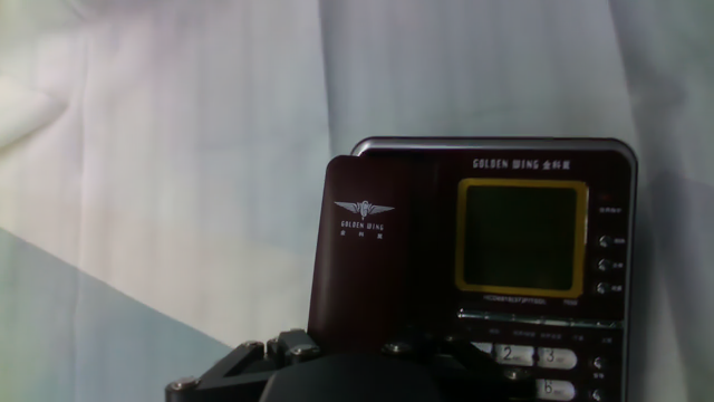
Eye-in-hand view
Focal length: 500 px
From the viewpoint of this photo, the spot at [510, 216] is 11.6 inches away.
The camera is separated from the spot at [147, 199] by 15.7 inches.
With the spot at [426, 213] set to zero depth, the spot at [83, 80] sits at 5.1 inches.
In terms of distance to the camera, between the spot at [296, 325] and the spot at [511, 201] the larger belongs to the spot at [296, 325].
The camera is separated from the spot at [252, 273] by 14.7 inches.
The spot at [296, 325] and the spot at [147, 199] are 6.2 inches apart.
